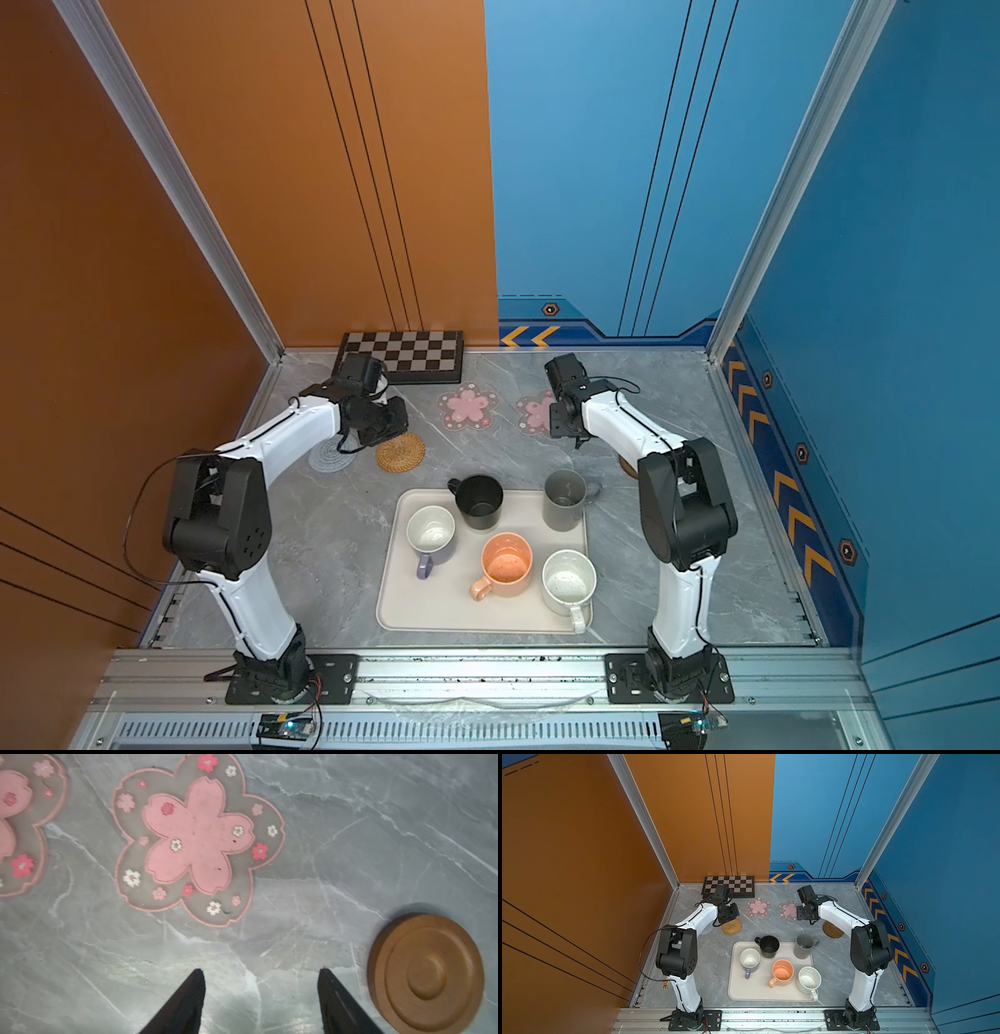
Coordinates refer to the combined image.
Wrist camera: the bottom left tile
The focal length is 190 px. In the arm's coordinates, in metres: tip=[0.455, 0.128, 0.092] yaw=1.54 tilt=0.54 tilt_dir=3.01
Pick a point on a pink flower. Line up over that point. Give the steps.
Pink flower: at (196, 837)
Spot straight below the gripper: (253, 936)
Error right in the picture ≈ -0.052 m
Error up in the picture ≈ 0.085 m
Picture right, in the arm's axes = (cos(yaw), sin(yaw)) = (cos(1.54), sin(1.54)) = (0.031, 1.000)
Picture up, in the arm's axes = (-sin(yaw), cos(yaw)) = (-1.000, 0.031)
Move = error right × picture right + error up × picture up = -0.052 × (0.031, 1.000) + 0.085 × (-1.000, 0.031) = (-0.087, -0.049) m
New position = tip + move = (0.455, 0.128) + (-0.087, -0.049) = (0.368, 0.079) m
Length of the move = √((-0.087)² + (-0.049)²) = 0.100 m
Already lined up (within 0.02 m)? 0.100 ≥ 0.02, so no
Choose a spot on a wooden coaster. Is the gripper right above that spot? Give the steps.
Wooden coaster: at (425, 979)
Spot straight below the gripper: (253, 936)
Error right in the picture ≈ 0.162 m
Error up in the picture ≈ -0.040 m
Picture right, in the arm's axes = (cos(yaw), sin(yaw)) = (cos(1.54), sin(1.54)) = (0.031, 1.000)
Picture up, in the arm's axes = (-sin(yaw), cos(yaw)) = (-1.000, 0.031)
Move = error right × picture right + error up × picture up = 0.162 × (0.031, 1.000) + (-0.040) × (-1.000, 0.031) = (0.045, 0.161) m
New position = tip + move = (0.455, 0.128) + (0.045, 0.161) = (0.500, 0.289) m
Length of the move = √(0.045² + 0.161²) = 0.167 m
Lined up (within 0.02 m)? 0.167 ≥ 0.02, so no
